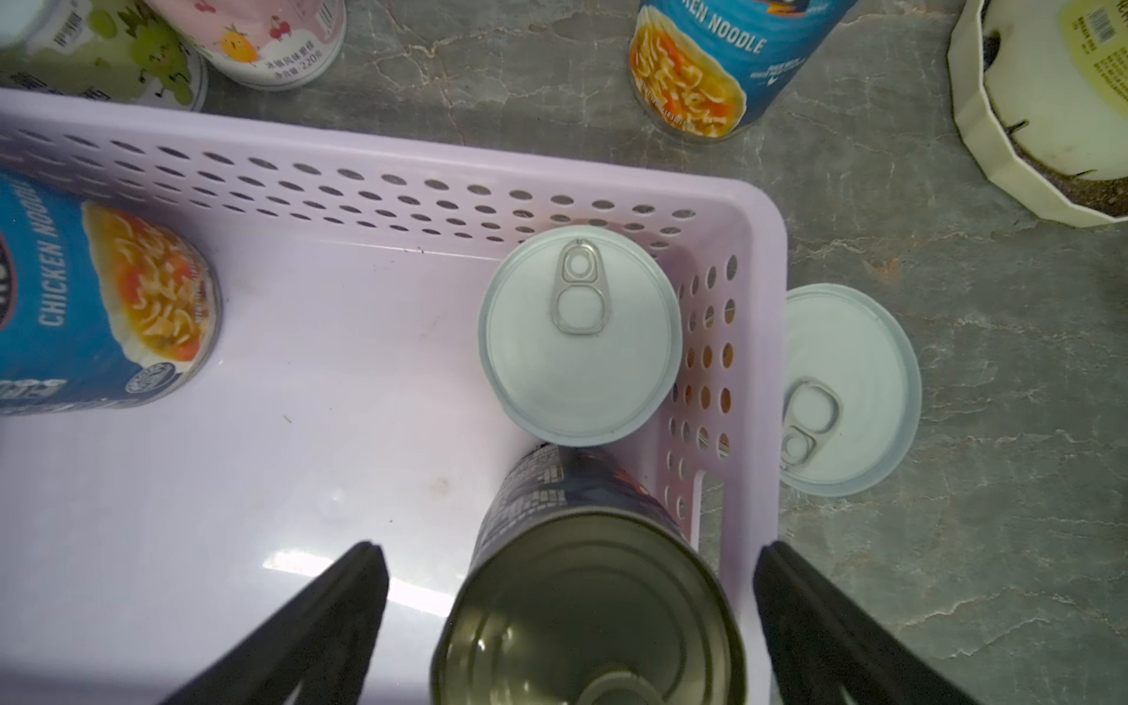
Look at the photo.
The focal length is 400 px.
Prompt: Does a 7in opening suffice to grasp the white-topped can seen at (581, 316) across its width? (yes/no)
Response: yes

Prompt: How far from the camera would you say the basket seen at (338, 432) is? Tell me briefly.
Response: 7.6in.

